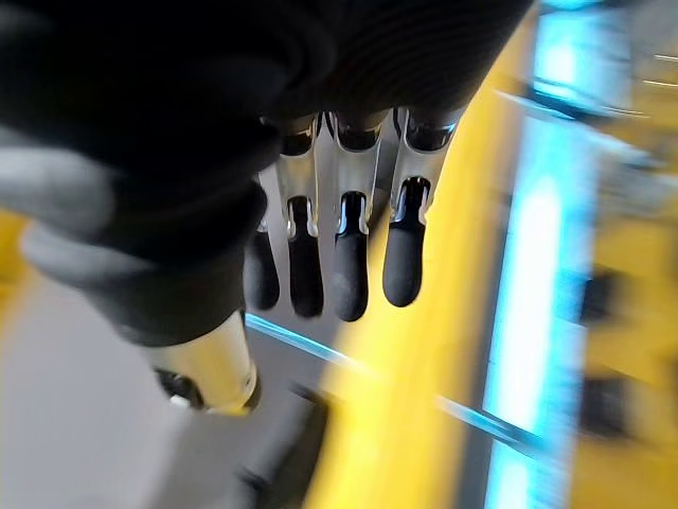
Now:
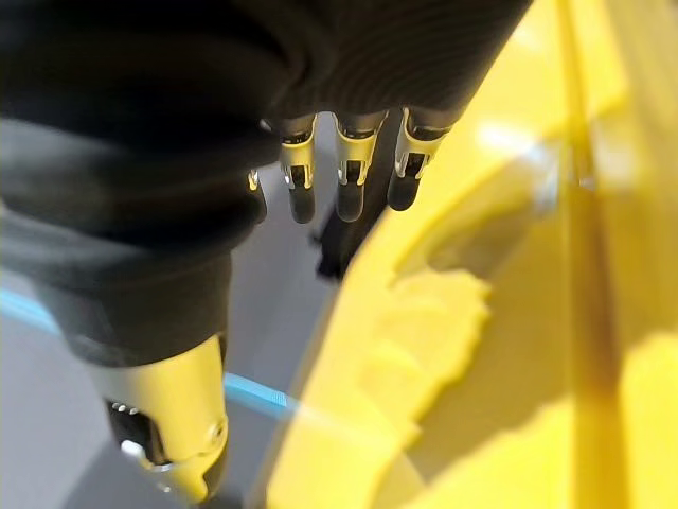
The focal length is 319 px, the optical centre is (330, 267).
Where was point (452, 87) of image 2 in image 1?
on the gripper
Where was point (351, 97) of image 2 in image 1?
on the gripper
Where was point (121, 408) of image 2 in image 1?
on the gripper
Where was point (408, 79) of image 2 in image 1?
on the gripper
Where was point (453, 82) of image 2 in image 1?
on the gripper
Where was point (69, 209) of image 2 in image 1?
on the gripper
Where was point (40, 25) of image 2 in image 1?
on the gripper
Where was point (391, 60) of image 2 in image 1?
on the gripper
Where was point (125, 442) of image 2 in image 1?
on the gripper
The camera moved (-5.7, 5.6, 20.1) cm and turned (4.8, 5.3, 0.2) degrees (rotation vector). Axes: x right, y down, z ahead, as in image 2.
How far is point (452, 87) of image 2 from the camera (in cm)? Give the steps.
Match in image 1: it moves with the camera, so can't triangulate
Depth ≈ 7.0 cm
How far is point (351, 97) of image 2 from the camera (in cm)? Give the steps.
Match in image 1: it moves with the camera, so can't triangulate
Depth ≈ 6.5 cm
